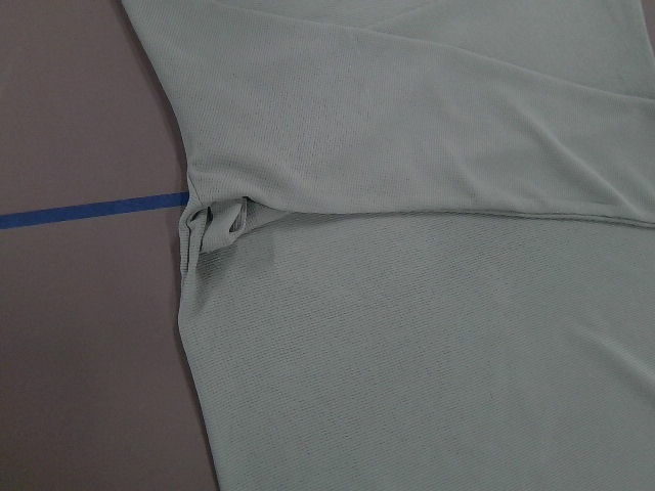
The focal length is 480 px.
How far does the camera sit from pixel 461,59? Roughly is fine.
Looks like 17 inches.

How far is pixel 67,201 from me, looking through this camera? Roughly is fine.
The camera is 13 inches from pixel 67,201.

Find the real distance, not the image one, between pixel 67,201 and pixel 456,360. Roughly is fine.
Roughly 12 inches in a straight line.

Depth of pixel 124,54 from the viewer? Roughly is fine.
Roughly 14 inches from the viewpoint.

